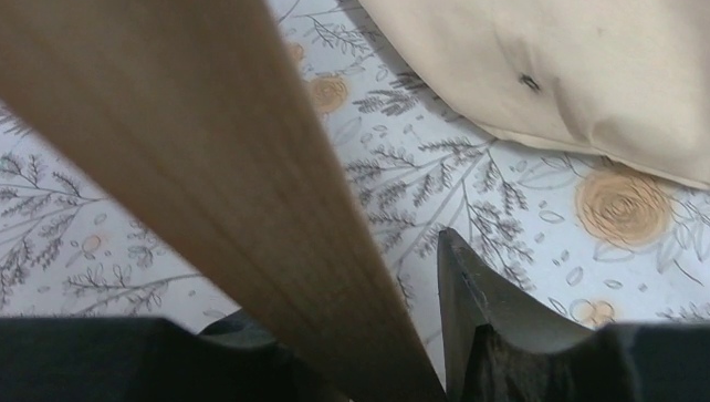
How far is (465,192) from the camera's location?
0.711 feet

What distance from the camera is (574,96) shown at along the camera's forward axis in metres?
0.17

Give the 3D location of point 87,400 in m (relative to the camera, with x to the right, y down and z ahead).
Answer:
(-0.017, 0.013, 0.033)

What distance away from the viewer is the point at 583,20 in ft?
0.55

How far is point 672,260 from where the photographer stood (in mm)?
182

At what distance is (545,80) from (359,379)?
5.78 inches

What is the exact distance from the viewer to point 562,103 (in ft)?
0.59

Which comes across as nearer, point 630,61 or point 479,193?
point 630,61

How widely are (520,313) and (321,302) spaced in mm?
38

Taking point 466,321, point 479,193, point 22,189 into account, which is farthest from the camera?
point 22,189

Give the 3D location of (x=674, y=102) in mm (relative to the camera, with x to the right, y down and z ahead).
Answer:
(117, -36, 162)

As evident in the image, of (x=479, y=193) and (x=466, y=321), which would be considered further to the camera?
(x=479, y=193)

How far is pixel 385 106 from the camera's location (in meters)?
0.25

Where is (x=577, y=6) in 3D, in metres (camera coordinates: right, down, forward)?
(0.083, -0.073, 0.168)

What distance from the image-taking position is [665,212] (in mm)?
192

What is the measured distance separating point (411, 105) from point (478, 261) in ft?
0.49

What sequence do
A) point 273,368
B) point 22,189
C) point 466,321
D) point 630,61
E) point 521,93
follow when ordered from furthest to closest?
1. point 22,189
2. point 521,93
3. point 630,61
4. point 466,321
5. point 273,368

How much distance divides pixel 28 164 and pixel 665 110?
0.32 m

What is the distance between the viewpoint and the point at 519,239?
201 millimetres

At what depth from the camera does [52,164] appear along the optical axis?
0.919 feet

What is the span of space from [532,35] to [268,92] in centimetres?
15.9

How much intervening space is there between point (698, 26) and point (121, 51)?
7.36 inches

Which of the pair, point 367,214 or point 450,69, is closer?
point 450,69
